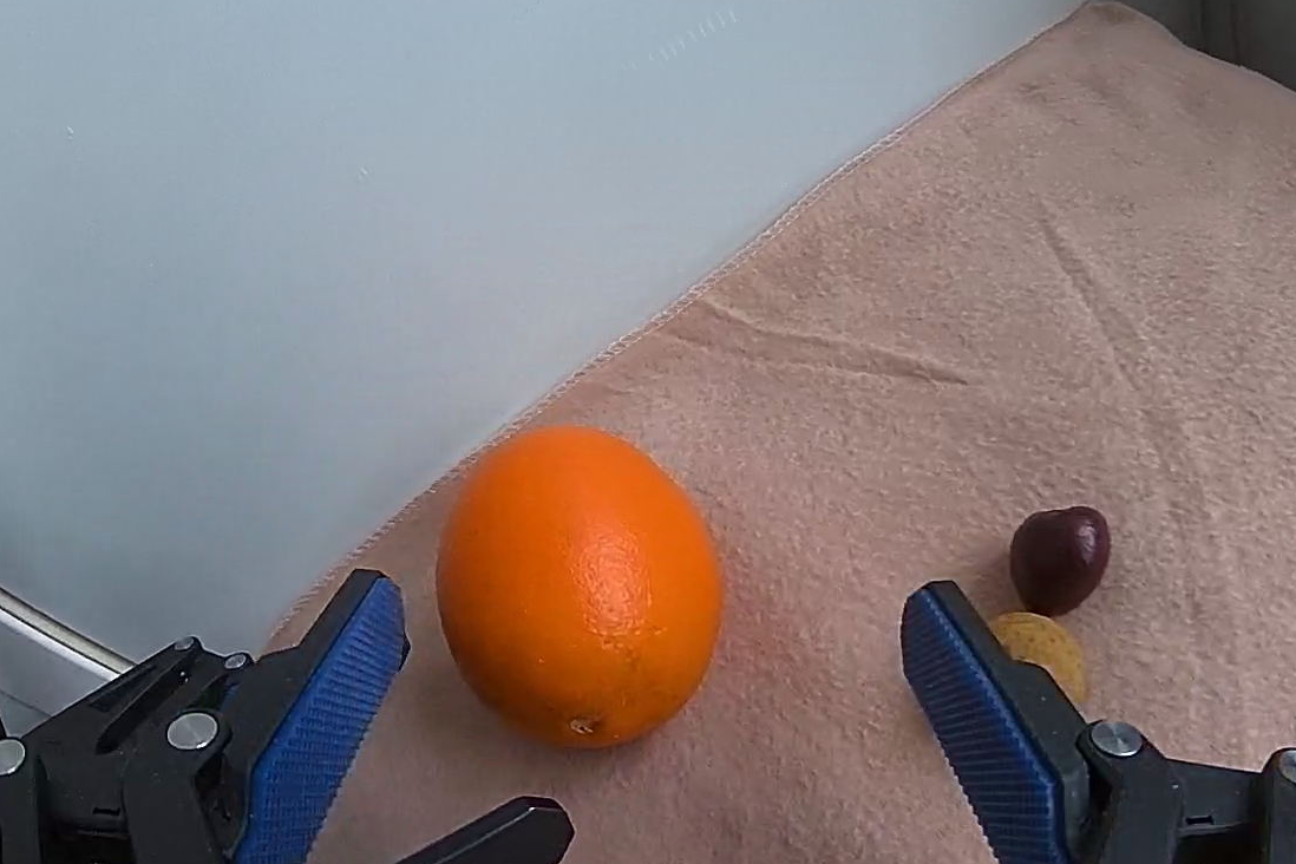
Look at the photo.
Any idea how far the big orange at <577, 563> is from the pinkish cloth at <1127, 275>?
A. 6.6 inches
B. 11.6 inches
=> A
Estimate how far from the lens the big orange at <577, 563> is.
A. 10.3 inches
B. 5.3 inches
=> B
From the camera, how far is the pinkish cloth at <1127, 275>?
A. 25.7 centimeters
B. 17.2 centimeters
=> B
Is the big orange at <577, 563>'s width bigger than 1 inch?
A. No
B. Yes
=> B
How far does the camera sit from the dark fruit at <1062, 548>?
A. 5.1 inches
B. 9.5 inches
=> A
